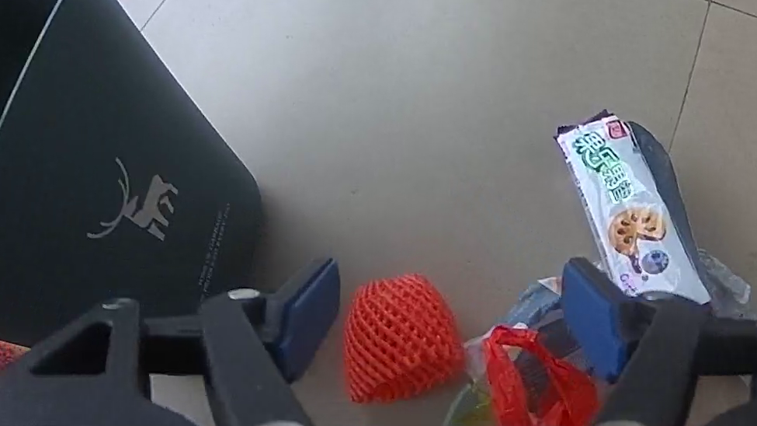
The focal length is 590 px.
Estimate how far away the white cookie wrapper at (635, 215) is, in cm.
38.0
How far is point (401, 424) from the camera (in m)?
0.38
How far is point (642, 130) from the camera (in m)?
0.41
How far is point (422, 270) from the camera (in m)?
0.43
